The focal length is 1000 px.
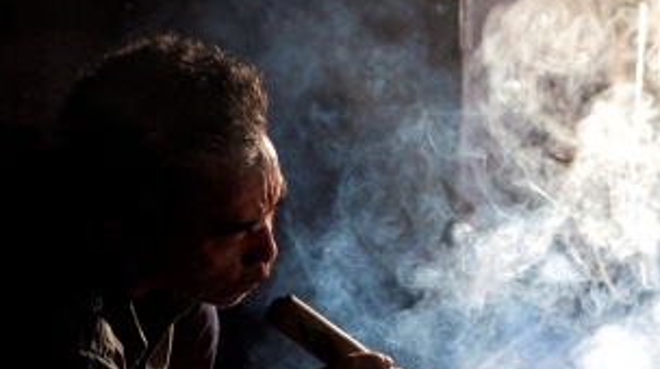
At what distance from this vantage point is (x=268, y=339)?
5245mm

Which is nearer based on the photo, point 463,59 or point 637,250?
point 463,59

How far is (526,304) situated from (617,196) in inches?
62.6

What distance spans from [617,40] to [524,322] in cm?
331

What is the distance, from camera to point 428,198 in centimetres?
569

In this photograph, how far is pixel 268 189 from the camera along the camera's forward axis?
2.64m

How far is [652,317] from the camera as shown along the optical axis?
6271mm

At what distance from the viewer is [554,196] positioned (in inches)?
277

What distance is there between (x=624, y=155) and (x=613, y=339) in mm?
3030

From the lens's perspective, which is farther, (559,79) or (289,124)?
(559,79)

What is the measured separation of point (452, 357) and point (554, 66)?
114 inches

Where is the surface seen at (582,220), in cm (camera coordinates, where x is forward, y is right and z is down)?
(698, 179, 25)

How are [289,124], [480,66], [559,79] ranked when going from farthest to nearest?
[559,79], [480,66], [289,124]

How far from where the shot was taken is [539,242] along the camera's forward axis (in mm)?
6517

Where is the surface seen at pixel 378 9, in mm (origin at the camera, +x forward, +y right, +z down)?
(5382, 267, -938)

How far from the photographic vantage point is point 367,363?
2313 millimetres

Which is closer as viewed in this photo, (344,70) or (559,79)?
(344,70)

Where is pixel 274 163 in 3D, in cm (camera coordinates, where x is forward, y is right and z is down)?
(268, -15, -5)

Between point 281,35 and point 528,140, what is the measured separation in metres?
2.51

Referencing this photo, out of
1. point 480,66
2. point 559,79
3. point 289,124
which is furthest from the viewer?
point 559,79

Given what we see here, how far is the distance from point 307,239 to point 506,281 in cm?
151

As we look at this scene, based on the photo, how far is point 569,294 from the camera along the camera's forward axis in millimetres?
6705

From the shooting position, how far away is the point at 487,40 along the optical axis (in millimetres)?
6360
